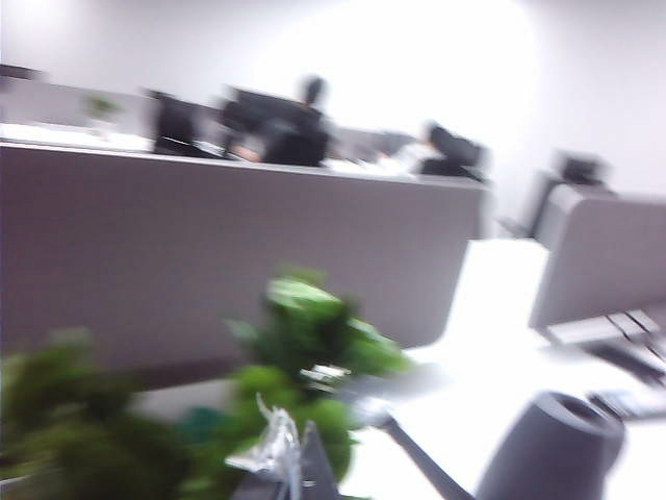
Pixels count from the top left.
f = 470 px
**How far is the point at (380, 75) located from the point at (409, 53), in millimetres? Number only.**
343

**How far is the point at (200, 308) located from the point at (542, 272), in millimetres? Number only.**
675

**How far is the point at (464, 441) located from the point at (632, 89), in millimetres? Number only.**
4212

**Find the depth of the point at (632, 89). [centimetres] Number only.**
388.0

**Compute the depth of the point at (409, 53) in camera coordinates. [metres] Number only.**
4.482

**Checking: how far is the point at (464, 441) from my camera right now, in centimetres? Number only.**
66.3

